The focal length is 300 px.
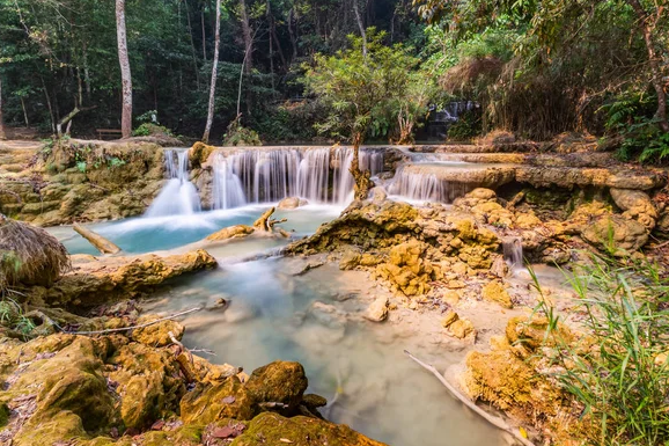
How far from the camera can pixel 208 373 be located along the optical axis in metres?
2.47

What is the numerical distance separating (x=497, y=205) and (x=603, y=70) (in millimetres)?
4995

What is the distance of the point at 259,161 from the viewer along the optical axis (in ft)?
35.9

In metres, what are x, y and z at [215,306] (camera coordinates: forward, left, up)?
(4.00, 1.56, -1.10)

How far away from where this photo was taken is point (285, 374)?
185cm

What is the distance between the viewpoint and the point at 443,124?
63.5 feet

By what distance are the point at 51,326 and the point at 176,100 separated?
22334mm

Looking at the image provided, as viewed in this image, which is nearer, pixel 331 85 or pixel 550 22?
pixel 550 22

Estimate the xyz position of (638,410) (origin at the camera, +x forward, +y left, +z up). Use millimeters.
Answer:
(1282, -1287, -795)

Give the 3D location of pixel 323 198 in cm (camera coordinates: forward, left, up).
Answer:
(1076, 39, 86)

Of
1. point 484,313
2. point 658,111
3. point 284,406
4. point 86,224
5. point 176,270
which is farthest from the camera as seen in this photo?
point 86,224

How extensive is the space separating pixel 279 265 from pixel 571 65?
9.68m

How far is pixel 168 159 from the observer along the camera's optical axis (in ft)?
34.0

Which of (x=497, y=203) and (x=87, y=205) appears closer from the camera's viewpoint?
(x=497, y=203)

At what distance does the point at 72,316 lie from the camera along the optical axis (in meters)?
2.95

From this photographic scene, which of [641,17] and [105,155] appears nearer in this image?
[641,17]

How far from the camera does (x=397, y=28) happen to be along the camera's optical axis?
76.6ft

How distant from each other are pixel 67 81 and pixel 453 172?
20.5 m

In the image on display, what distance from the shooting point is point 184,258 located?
15.6 ft

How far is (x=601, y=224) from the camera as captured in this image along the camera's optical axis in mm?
5176

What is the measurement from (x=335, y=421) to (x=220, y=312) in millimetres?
2166

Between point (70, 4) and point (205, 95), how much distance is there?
721cm

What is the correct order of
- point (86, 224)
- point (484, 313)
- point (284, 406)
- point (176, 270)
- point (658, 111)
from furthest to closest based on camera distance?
point (86, 224), point (658, 111), point (176, 270), point (484, 313), point (284, 406)
